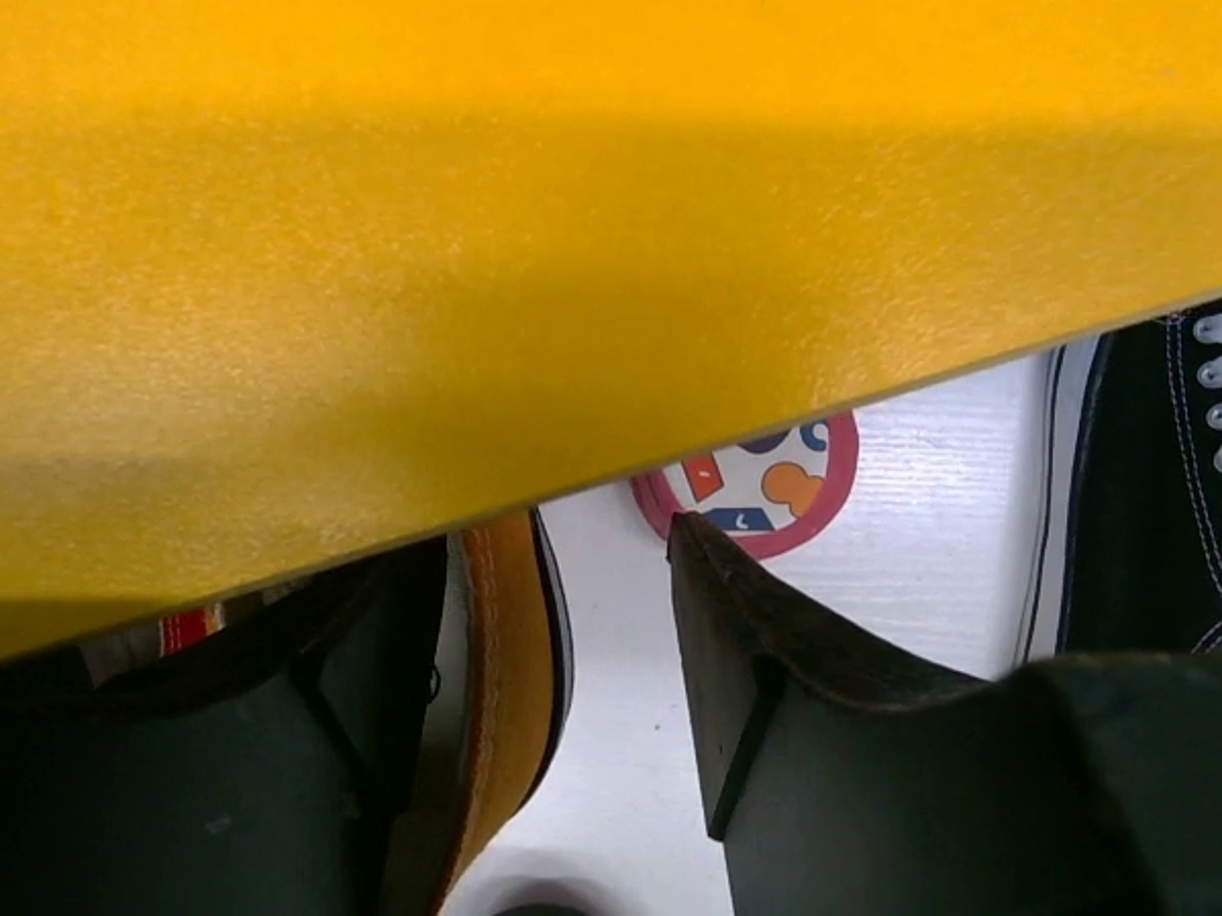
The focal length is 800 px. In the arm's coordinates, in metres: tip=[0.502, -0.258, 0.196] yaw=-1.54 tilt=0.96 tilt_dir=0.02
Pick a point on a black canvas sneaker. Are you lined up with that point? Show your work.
Black canvas sneaker: pixel (1145, 580)
Going straight down, the gripper lands at: (571, 509)
Gap right in the image ≈ 0.198 m
Gap up in the image ≈ -0.025 m
Image right, in the arm's axes = (cos(yaw), sin(yaw)) = (cos(-1.54), sin(-1.54)) = (0.031, -1.000)
Image up, in the arm's axes = (-sin(yaw), cos(yaw)) = (1.000, 0.031)
Move = gap right × image right + gap up × image up = 0.198 × (0.031, -1.000) + (-0.025) × (1.000, 0.031) = (-0.019, -0.199) m
Target = tip + move = (0.502, -0.258) + (-0.019, -0.199) = (0.483, -0.457) m
Distance to move = √((-0.019)² + (-0.199)²) = 0.200 m
Lined up (within 0.02 m)? 0.200 ≥ 0.02, so no
